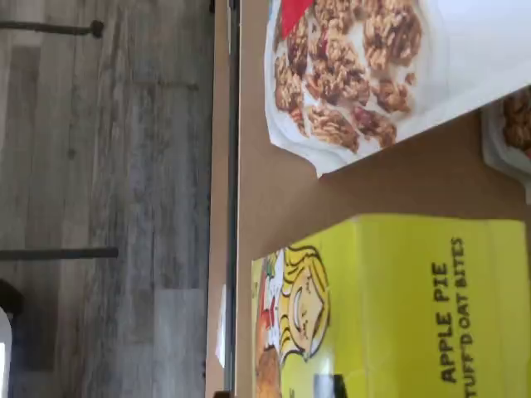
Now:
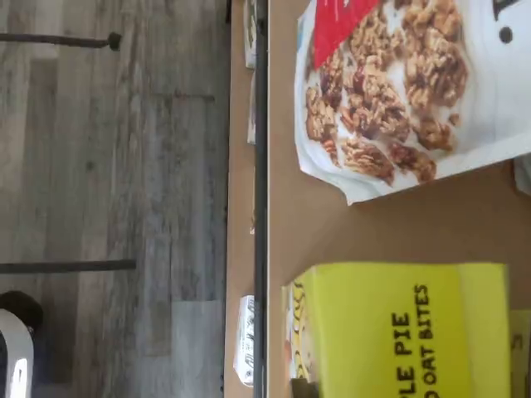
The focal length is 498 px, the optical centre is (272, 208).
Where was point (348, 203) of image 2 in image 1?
[318, 176]
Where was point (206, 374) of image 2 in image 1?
[188, 362]
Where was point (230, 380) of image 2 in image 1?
[211, 366]
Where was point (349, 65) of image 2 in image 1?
[313, 31]
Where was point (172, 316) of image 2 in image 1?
[154, 304]
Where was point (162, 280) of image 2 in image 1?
[144, 268]
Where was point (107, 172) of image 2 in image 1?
[89, 160]
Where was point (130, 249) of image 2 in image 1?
[112, 238]
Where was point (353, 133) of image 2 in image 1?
[318, 100]
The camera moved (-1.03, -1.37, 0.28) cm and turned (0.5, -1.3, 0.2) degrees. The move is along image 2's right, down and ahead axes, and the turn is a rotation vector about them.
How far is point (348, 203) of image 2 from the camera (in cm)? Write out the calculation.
Match in image 1: (318, 176)
Lens distortion: small
Corrected for the turn = (318, 176) rotated by (-0.5, 1.3, -0.2) degrees = (329, 180)
Disparity in y = 180 − 203 = -23 px
Pixels from centre = 180 − 208 = -28 px
Depth = (focal length × move down − pixels from centre × move ahead) ÷ disparity = (498 × (-1.37) − (-28) × 0.28) ÷ (-23) = (-682.26 − (-7.84)) ÷ (-23) = -674.42 ÷ (-23) = 29.3 cm
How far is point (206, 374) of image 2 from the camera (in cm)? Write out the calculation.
Match in image 1: (188, 362)
Lens distortion: small
Corrected for the turn = (188, 362) rotated by (-0.5, 1.3, -0.2) degrees = (200, 366)
Disparity in y = 366 − 374 = -8 px, too small to triangulate
Estimated depth ≈ 94.6 cm
